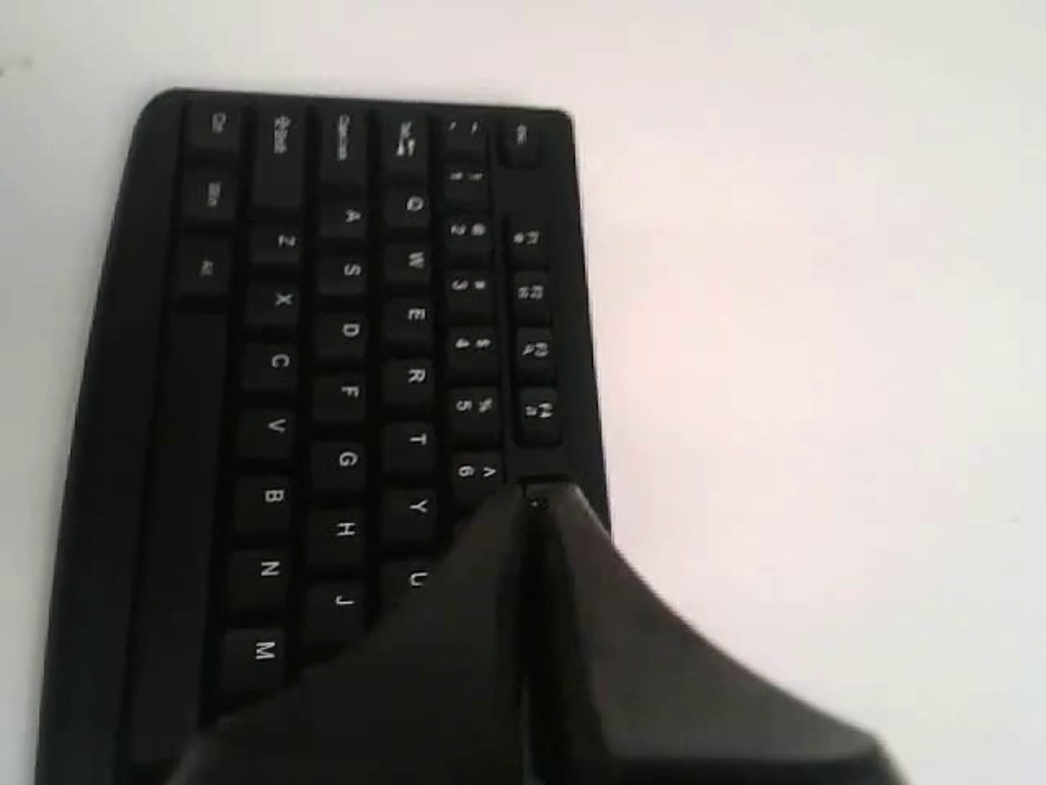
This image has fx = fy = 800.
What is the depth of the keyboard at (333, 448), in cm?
22.0
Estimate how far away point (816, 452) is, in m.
0.273
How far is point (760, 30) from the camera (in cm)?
33.4
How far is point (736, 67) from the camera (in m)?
0.324
